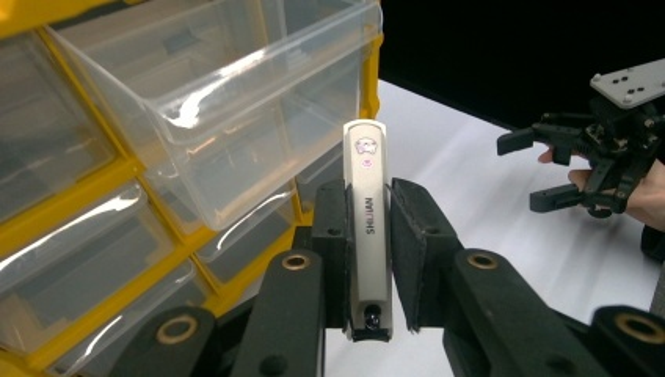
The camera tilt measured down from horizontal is 48 deg.
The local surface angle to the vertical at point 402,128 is 90 deg.
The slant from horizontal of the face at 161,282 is 75 deg.
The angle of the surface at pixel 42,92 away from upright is 7 deg.
